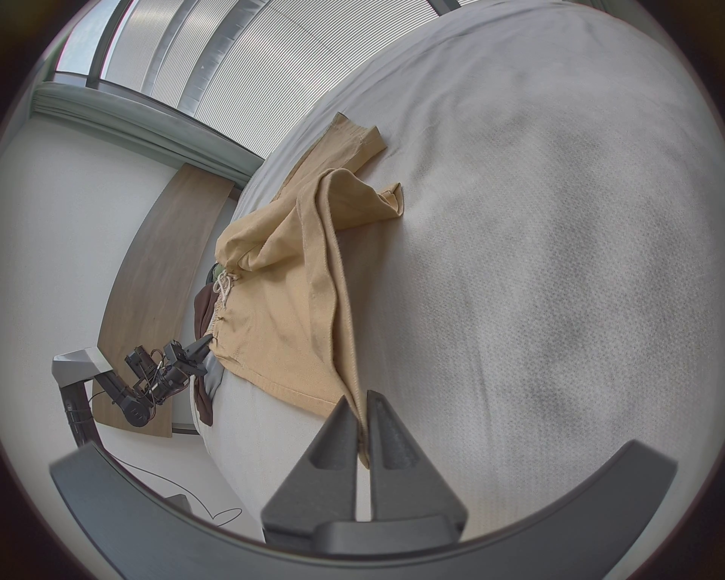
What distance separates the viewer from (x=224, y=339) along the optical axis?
1.096 feet

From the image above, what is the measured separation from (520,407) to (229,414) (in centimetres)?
43.3

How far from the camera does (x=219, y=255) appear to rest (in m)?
0.339

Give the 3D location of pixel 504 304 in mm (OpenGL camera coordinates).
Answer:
(70, -7, -83)

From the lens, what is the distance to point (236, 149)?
910mm

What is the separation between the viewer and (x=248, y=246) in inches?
10.82

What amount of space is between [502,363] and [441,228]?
86 mm

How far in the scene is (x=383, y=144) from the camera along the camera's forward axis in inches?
6.93

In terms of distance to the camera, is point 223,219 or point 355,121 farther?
point 223,219

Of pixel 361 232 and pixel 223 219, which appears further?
pixel 223 219

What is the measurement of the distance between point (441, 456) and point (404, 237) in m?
0.137

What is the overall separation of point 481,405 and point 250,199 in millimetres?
928

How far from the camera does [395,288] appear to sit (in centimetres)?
13.1

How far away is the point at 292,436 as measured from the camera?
0.521 ft

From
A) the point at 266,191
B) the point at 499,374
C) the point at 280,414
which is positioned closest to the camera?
the point at 499,374

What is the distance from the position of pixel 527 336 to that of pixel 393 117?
26.9 centimetres

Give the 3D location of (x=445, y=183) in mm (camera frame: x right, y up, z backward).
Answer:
(59, 76, -123)

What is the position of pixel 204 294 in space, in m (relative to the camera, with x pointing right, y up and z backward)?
(-0.471, -0.011, -0.488)

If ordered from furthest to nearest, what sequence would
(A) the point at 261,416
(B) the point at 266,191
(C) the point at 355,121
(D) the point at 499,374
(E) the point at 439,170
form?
(B) the point at 266,191 → (C) the point at 355,121 → (A) the point at 261,416 → (E) the point at 439,170 → (D) the point at 499,374

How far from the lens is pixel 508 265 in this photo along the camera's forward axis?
85 millimetres

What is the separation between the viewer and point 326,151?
292 mm

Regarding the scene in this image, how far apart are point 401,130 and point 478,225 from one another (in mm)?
155
